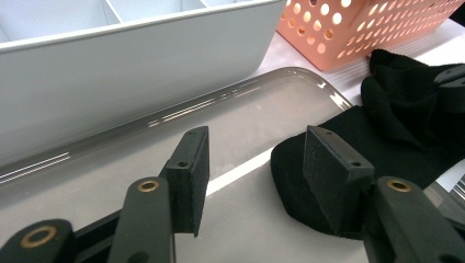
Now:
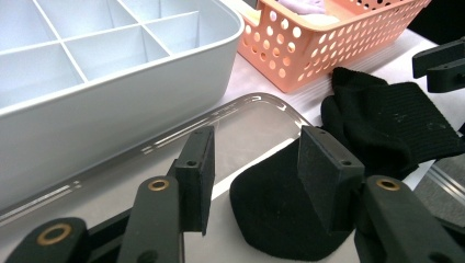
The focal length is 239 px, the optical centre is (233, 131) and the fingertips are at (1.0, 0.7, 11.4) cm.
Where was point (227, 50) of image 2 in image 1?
[268, 13]
